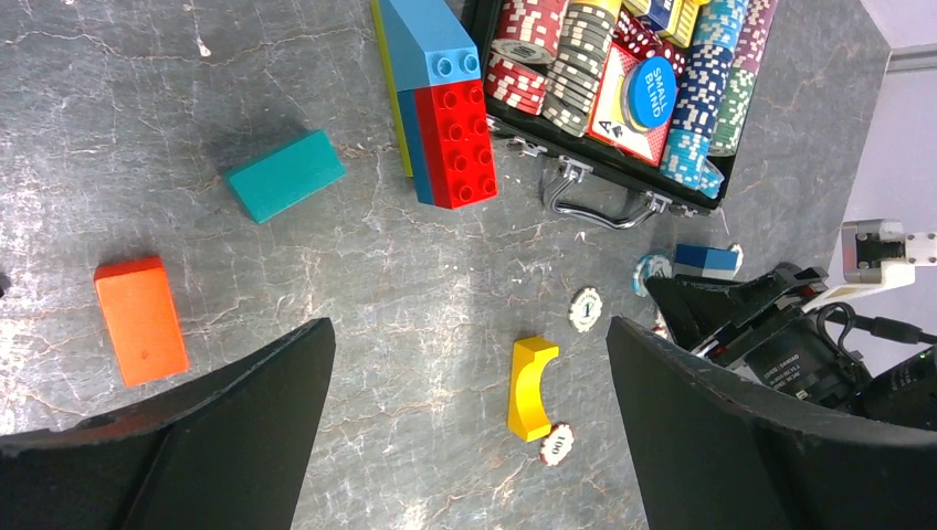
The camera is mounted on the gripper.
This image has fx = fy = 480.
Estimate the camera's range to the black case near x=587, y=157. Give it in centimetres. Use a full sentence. The distance from the camera to the black case near x=587, y=157 is 33.7 cm.
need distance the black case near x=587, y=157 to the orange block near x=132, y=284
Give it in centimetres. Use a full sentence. Measured point to point, the black case near x=587, y=157 and the orange block near x=132, y=284 are 27.5 cm apart.
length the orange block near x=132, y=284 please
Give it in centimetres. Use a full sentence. Based on the photo, the length of the orange block near x=132, y=284 is estimated at 5.3 cm.
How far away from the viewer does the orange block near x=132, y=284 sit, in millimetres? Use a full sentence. Relative to the camera, the orange block near x=132, y=284 sits at a depth of 200 mm.
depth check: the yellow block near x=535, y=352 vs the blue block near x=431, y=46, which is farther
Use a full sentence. Out of the yellow block near x=535, y=352 and the blue block near x=431, y=46, the one further from the camera is the yellow block.
